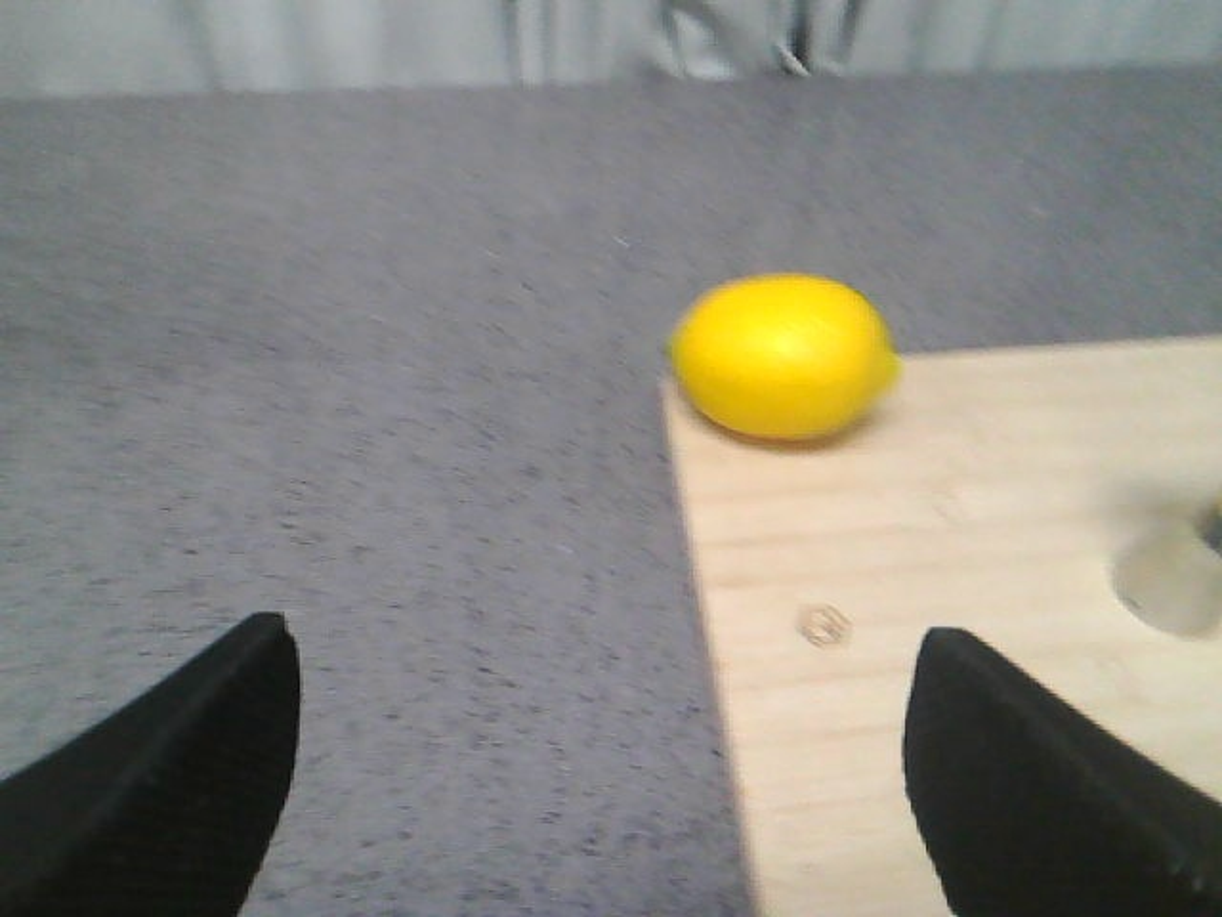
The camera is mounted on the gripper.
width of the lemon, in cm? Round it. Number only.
9
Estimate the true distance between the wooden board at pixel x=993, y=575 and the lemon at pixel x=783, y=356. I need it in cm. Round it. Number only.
11
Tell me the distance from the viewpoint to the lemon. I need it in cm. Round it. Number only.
35
